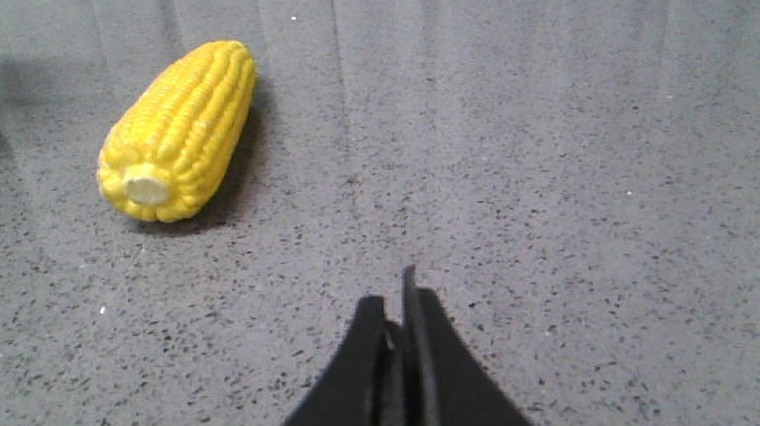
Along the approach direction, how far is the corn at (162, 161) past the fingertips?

14.8 cm

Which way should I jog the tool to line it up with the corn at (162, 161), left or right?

left

